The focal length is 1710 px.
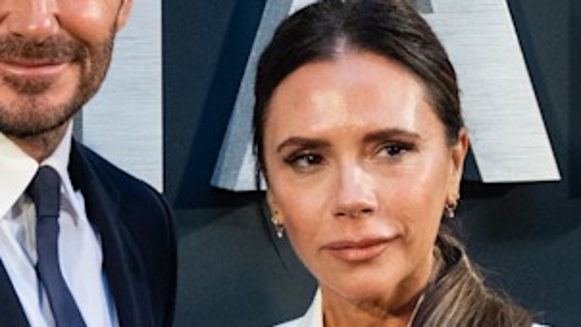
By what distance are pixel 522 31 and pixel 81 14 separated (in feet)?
4.49

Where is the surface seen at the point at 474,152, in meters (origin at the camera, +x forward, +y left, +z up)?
(2.92, -0.31, 0.02)

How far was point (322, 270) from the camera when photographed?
2042 millimetres

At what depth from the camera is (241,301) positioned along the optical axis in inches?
114

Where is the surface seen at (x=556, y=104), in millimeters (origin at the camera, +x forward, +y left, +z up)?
(3055, -469, 104)

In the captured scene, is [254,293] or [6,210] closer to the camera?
[6,210]

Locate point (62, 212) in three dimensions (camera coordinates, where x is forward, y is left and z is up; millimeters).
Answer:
(1989, 266, -57)

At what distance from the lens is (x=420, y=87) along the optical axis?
6.74ft

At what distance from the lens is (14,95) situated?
5.91 ft

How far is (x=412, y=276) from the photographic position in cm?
210

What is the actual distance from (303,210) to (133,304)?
230mm

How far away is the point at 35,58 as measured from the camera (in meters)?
1.78

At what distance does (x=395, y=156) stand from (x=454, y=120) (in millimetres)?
109

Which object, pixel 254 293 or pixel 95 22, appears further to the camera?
pixel 254 293

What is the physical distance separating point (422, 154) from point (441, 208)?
0.08 m

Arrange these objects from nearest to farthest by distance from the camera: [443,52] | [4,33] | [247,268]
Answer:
[4,33] → [443,52] → [247,268]

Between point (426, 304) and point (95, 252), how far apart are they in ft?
1.32

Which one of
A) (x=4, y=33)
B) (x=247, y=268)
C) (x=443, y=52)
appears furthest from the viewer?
(x=247, y=268)

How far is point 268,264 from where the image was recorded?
2.91 metres

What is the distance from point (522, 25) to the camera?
9.90ft

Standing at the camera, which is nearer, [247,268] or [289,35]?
[289,35]

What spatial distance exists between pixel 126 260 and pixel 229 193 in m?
0.78

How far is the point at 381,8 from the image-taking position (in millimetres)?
2089
